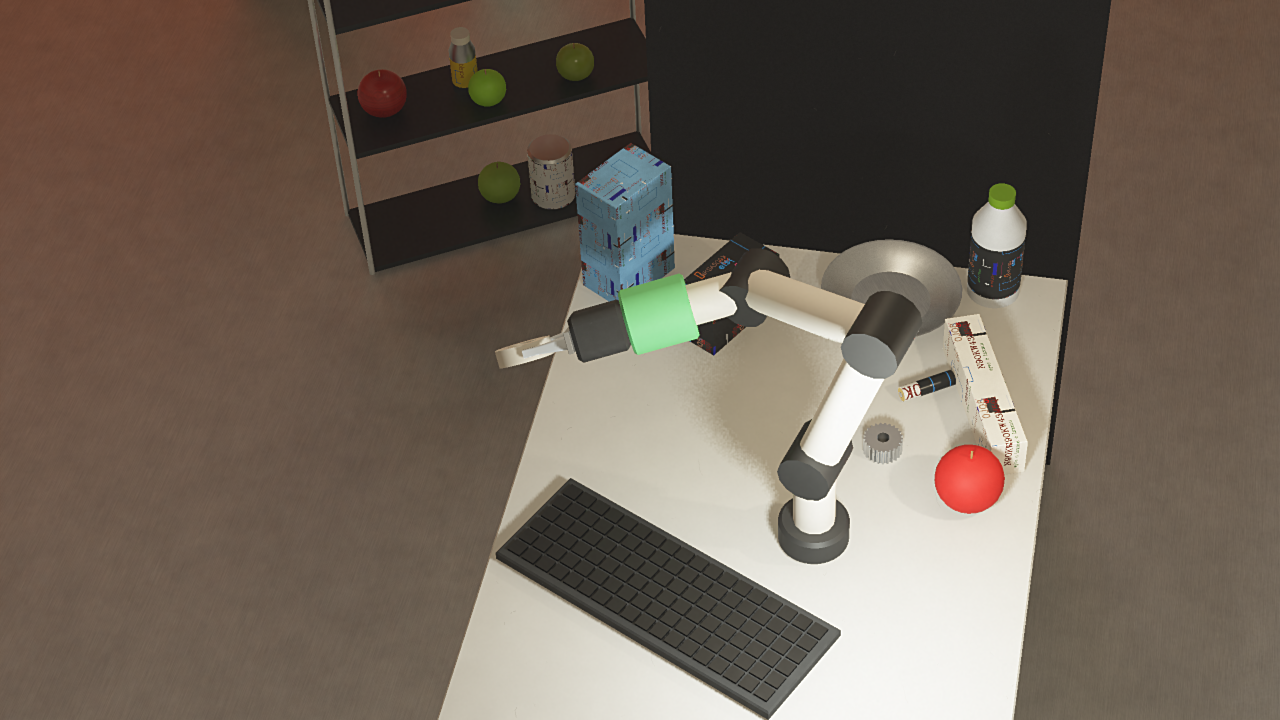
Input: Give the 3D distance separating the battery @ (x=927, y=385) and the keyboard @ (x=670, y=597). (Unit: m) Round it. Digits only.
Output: 0.4
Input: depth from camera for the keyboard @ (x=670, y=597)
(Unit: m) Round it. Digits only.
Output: 2.5
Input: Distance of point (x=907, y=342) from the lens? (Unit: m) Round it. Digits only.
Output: 2.3
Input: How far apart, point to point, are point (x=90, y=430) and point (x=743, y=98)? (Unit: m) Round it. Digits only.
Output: 1.2
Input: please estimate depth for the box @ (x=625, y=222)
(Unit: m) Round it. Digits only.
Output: 2.7
